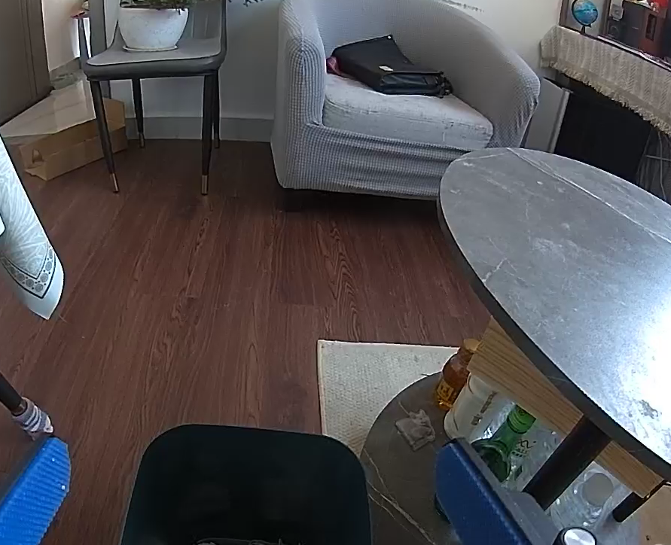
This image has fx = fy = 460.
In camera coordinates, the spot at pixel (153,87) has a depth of 62.4 inches.
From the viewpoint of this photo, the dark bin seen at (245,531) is 22.5 inches away.
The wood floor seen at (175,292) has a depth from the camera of 39.5 inches.
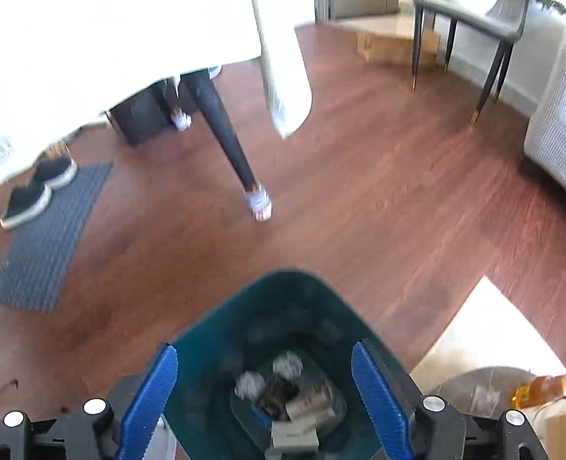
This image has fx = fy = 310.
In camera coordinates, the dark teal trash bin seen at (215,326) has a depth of 12.9 inches.
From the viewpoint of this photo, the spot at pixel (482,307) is 22.2 inches away.
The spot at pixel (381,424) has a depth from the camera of 2.9 inches.
